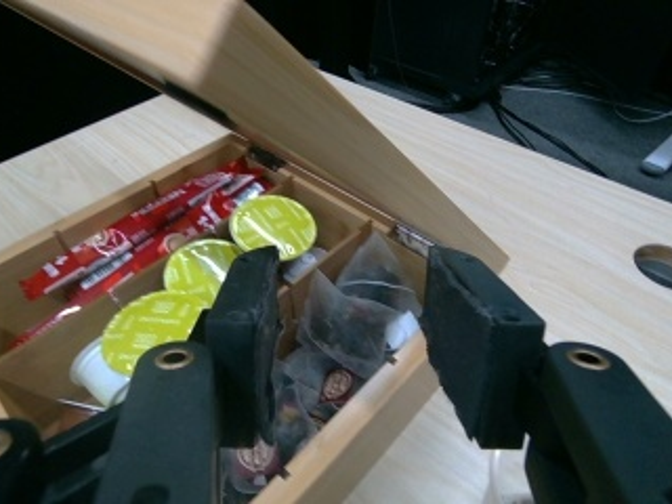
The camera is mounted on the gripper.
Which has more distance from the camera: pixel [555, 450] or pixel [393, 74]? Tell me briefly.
Pixel [393, 74] sits farther back.
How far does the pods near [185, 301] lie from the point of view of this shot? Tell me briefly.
Its depth is about 0.230 meters.
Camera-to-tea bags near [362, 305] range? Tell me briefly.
Depth: 0.241 meters.
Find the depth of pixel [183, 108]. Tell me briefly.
0.536 meters, roughly.
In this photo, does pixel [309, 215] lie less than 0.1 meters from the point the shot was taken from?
no
